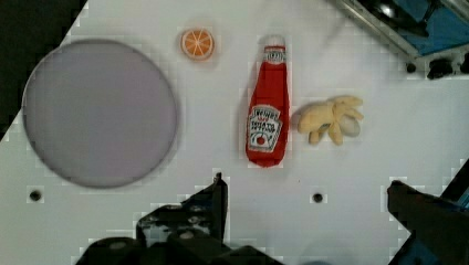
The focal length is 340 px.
1. width of the orange slice?
About 1.8 in
2. i need the depth for the orange slice
About 18.4 in
